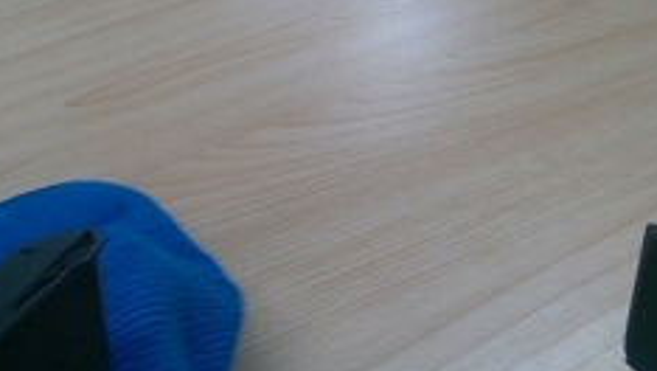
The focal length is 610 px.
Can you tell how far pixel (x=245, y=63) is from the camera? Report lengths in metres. 0.267 m
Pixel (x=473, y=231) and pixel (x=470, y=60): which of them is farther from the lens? Pixel (x=470, y=60)
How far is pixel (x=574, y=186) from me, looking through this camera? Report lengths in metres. 0.219 m
